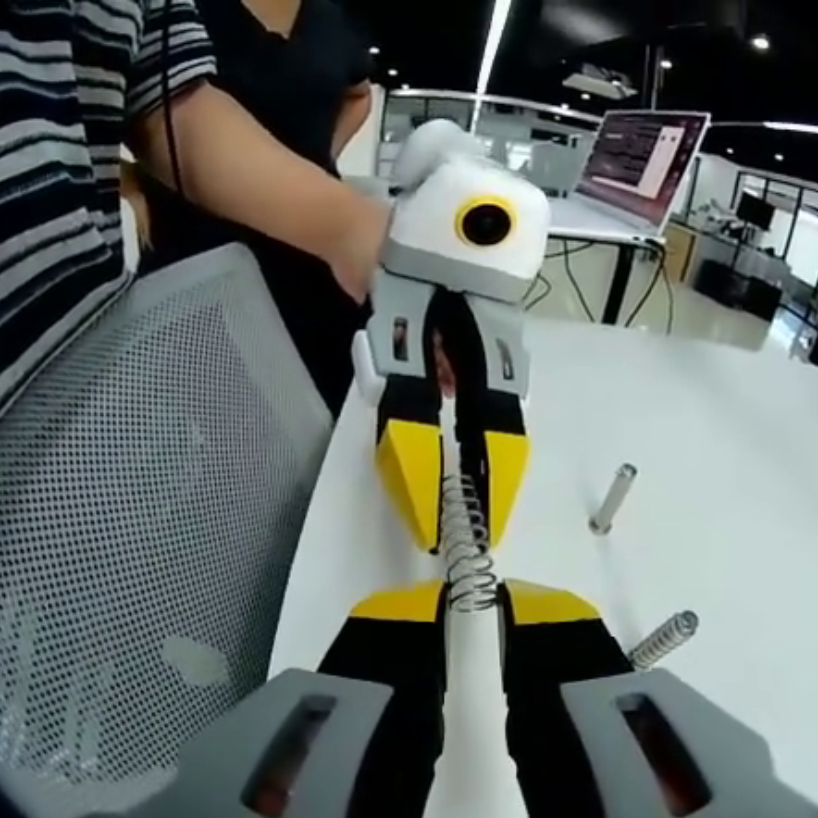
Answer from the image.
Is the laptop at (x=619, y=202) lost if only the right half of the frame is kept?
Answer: No.
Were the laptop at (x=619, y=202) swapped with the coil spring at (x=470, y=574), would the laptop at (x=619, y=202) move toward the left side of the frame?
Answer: Yes.
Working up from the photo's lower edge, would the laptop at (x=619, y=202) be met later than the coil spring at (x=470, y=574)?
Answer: Yes.
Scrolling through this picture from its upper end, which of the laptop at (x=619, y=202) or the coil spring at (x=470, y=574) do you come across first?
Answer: The laptop.
